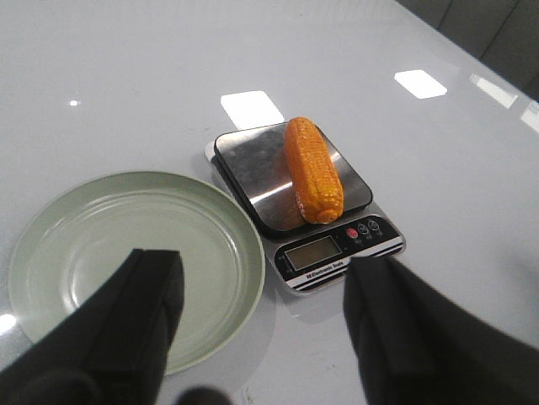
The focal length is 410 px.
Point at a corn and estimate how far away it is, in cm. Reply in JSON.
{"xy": [312, 168], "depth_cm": 38.7}
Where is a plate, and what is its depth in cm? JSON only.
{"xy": [79, 240], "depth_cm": 36.1}
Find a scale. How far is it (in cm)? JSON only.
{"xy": [309, 255], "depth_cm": 38.3}
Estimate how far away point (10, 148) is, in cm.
43.3
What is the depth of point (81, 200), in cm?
37.7
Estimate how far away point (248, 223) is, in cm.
38.4
